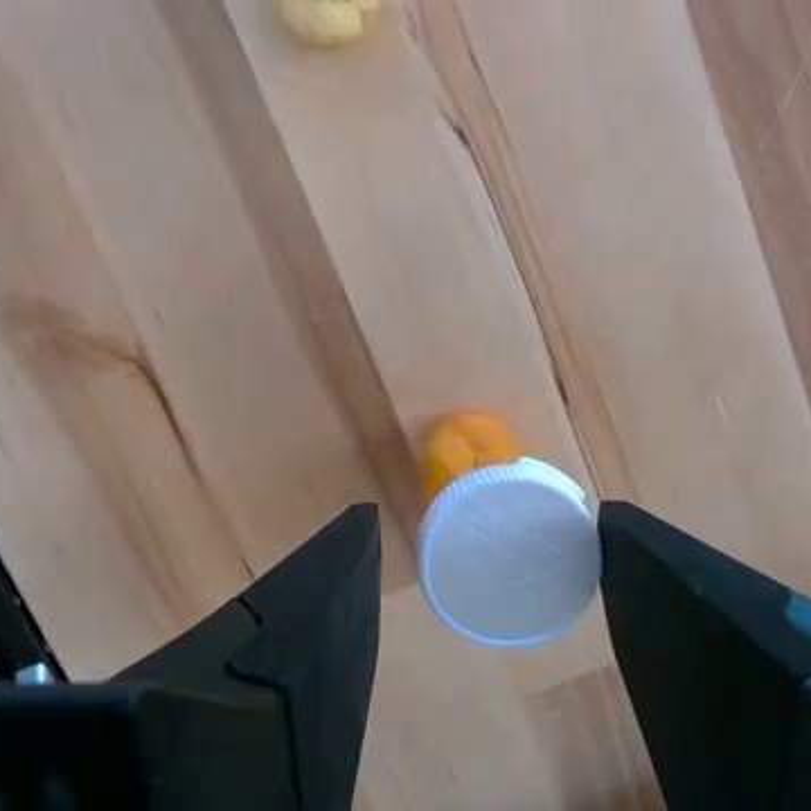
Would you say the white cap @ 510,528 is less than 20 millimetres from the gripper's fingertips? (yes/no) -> Yes.
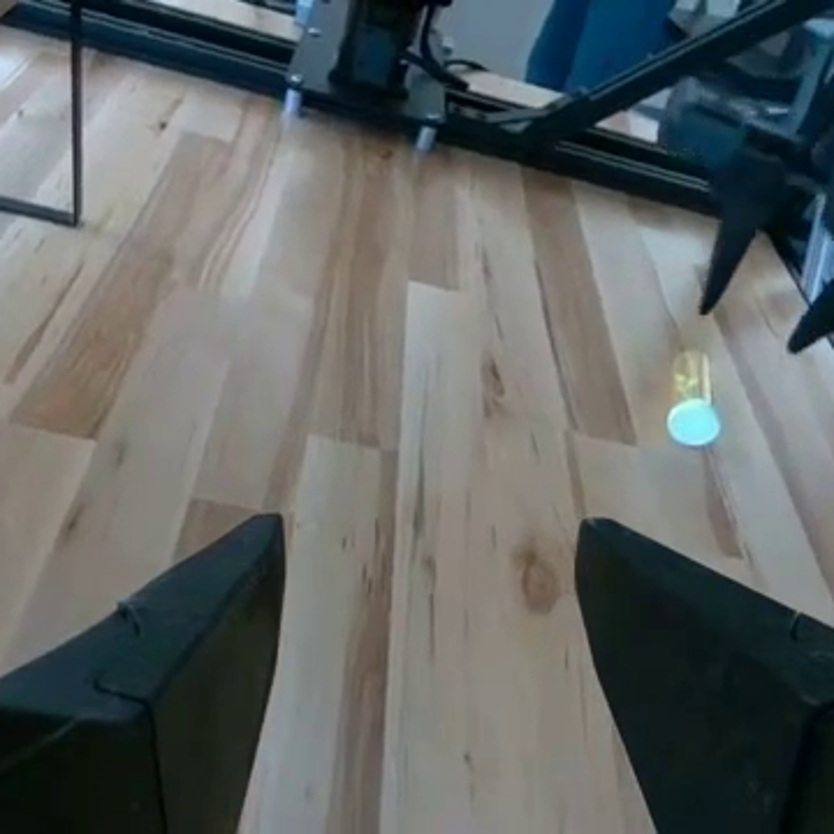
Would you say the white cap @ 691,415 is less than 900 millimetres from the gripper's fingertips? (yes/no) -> Yes.
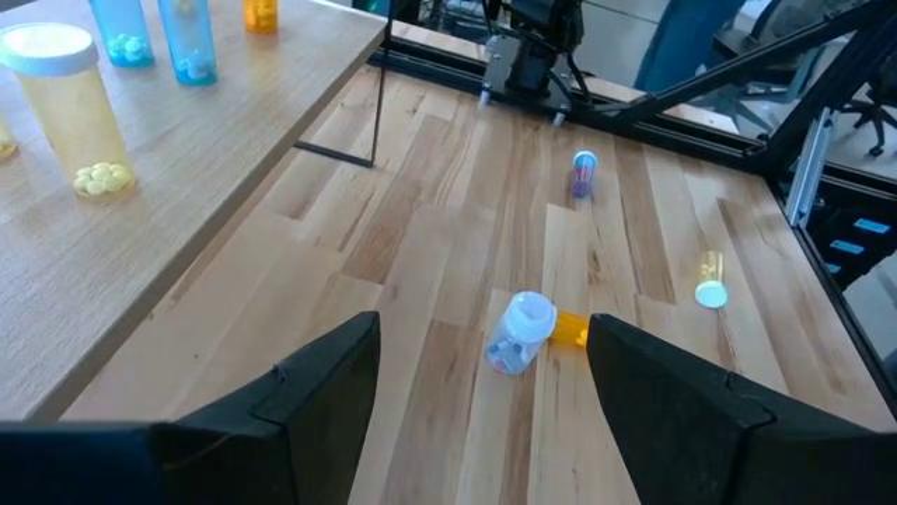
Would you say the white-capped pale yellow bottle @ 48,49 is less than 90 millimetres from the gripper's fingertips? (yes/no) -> No.
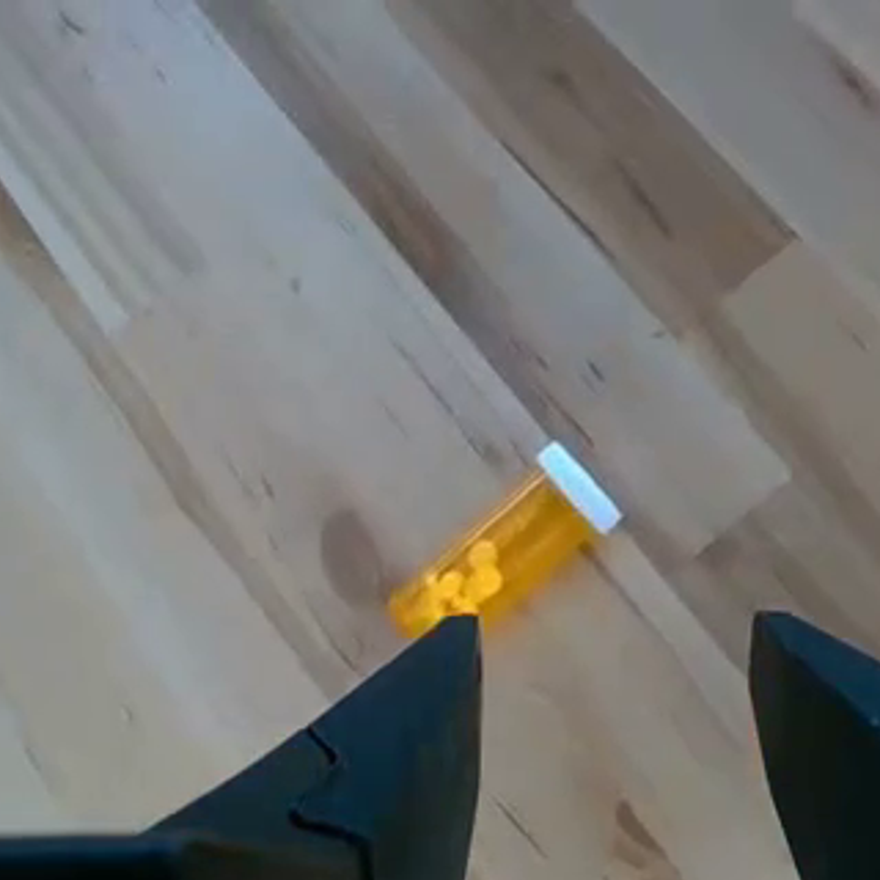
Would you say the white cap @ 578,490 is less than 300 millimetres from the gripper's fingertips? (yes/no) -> Yes.
